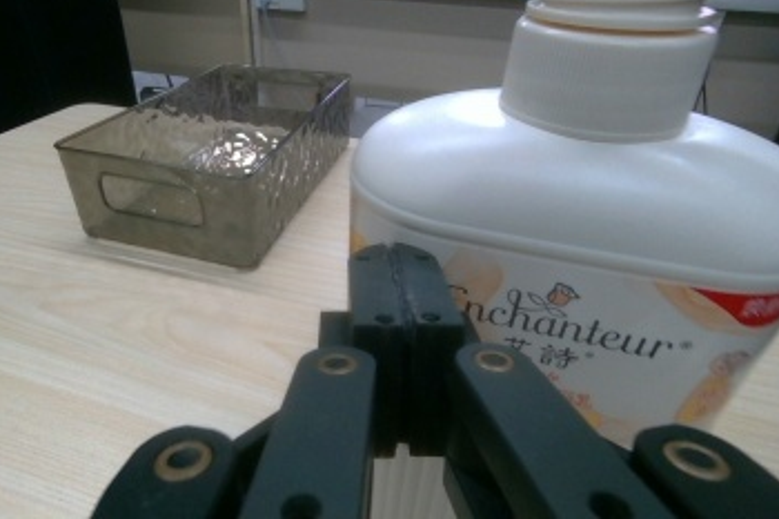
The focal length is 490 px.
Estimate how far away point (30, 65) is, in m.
1.070
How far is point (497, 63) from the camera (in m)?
1.497
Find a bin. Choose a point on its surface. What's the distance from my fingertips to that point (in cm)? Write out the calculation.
Where the fingertips would meet: pixel (382, 280), depth ≈ 11.2 cm
Bin: pixel (208, 223), depth ≈ 34.3 cm
Forward = object depth - fingertip depth = 34.3 - 11.2 = 23.1 cm
Right of the fingertips ≈ -10.5 cm
Down from the fingertips ≈ -2.6 cm
Total distance = √(forward² + right² + down²) = √(23.1² + (-10.5)² + (-2.6)²) = 25.5 cm
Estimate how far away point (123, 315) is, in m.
0.315
